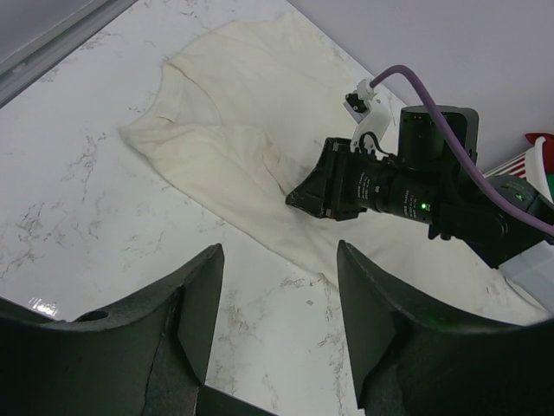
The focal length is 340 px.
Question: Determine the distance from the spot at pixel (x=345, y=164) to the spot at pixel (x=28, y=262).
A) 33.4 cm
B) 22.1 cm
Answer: A

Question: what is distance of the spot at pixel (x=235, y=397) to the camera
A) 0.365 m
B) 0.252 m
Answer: A

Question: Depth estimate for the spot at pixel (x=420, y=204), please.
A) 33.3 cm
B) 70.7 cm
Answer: A

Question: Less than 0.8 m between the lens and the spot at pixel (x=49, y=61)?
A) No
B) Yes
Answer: B

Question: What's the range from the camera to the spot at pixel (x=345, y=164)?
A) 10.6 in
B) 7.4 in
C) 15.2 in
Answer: C

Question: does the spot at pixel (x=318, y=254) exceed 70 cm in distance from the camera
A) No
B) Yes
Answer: A

